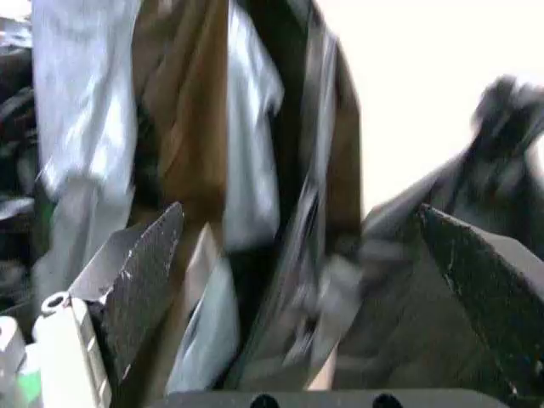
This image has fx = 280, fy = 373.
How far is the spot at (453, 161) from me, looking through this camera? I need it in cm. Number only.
35.0
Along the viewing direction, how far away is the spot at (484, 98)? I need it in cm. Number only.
36.1
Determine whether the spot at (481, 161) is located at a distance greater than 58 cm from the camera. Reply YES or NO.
NO
